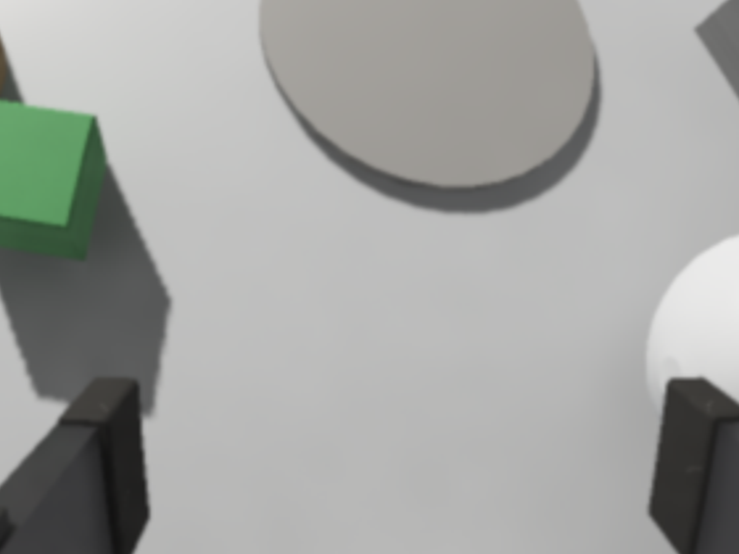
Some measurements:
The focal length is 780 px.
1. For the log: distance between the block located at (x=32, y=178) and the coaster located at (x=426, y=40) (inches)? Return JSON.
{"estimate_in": 3.8}
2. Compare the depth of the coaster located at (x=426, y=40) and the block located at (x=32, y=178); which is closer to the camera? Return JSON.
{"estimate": "block"}
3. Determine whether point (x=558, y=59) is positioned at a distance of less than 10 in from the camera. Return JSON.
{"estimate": true}
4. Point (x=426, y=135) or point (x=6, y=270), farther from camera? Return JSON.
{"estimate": "point (x=426, y=135)"}
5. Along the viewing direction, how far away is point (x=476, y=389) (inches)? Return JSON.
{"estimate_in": 6.6}
